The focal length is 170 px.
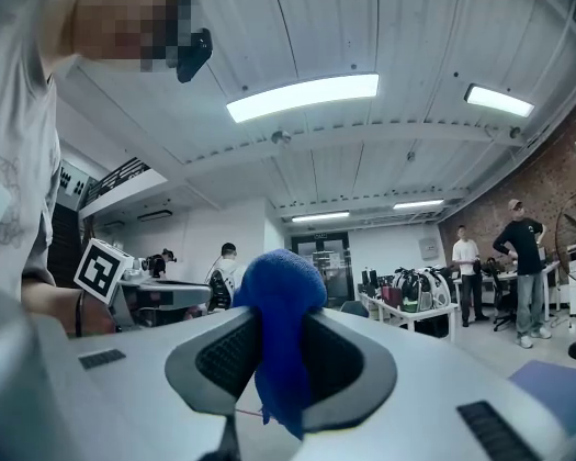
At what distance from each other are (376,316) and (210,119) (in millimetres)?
4520

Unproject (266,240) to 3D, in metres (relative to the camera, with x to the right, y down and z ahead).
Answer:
(-0.413, 0.197, 3.096)

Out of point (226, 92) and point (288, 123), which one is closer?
point (226, 92)

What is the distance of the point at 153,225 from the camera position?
12.635 feet

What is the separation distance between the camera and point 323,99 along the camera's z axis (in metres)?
1.07

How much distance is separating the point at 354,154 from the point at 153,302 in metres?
2.68

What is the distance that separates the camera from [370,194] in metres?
3.46

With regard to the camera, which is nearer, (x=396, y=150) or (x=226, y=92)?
(x=226, y=92)

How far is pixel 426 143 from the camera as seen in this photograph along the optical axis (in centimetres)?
187.2

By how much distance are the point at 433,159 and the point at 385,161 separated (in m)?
0.95

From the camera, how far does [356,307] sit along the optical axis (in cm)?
234.7

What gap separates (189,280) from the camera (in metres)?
3.12

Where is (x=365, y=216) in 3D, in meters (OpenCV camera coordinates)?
(2.048, -0.356, 4.137)

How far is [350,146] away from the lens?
6.860ft

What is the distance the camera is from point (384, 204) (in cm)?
342.2

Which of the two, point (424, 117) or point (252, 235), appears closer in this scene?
point (424, 117)

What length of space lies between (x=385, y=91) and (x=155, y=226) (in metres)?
5.46

